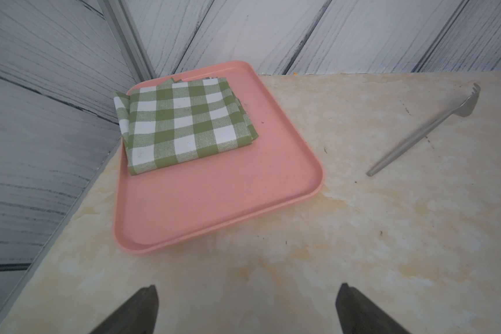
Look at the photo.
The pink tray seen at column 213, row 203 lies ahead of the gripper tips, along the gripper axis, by 0.107m.
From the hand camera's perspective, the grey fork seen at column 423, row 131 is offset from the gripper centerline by 0.030m up.
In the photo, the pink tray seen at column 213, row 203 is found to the left of the gripper.
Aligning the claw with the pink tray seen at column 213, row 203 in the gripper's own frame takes 0.027m left and 0.023m down.
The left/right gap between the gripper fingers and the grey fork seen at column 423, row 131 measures 0.227m right.
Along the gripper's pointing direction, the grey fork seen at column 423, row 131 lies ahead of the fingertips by 0.178m.
